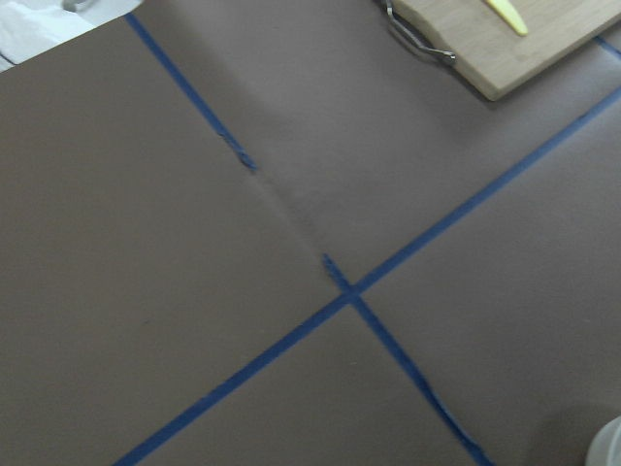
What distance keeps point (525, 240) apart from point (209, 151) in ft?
0.975

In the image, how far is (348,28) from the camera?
49.1 centimetres

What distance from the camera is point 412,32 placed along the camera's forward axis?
488 mm

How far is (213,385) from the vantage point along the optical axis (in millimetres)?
341

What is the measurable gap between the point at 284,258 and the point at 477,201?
0.184 metres

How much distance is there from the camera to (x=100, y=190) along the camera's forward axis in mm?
404

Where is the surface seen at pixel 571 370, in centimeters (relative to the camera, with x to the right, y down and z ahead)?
(20.5, 10.6, 35.4)

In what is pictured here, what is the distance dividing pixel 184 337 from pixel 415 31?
1.288 feet

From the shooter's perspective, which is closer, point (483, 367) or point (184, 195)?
point (483, 367)

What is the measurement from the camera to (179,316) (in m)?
0.361

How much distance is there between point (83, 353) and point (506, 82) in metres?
0.455

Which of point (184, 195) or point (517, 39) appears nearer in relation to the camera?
point (184, 195)

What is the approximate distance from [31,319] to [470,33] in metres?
0.490

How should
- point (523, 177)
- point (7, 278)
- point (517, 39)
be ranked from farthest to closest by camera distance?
point (517, 39), point (523, 177), point (7, 278)

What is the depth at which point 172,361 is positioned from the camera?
0.347m

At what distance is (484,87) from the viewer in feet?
1.494

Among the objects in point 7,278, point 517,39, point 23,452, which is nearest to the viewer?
point 23,452

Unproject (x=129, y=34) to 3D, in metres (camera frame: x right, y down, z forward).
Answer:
(-0.193, -0.214, 0.479)

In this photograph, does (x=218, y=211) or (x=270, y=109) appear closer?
(x=218, y=211)

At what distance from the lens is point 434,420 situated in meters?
0.335

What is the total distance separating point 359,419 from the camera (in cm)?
33.4

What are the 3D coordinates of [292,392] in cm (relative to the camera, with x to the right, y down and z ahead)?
(-1.4, 11.8, 34.0)

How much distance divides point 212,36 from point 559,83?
36.9cm
